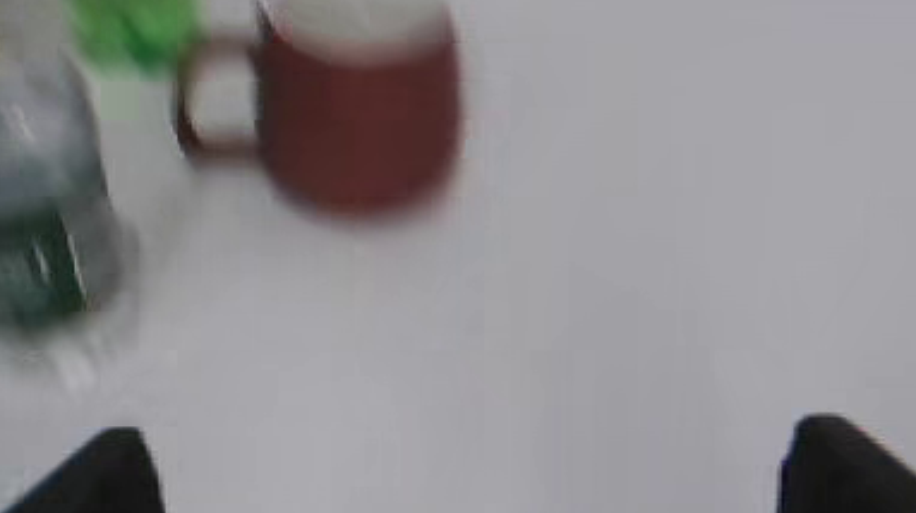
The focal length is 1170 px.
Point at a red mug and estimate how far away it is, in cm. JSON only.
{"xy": [353, 58], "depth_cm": 42.5}
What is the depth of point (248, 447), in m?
0.403
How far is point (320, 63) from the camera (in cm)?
42.8
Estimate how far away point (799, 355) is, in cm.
44.7
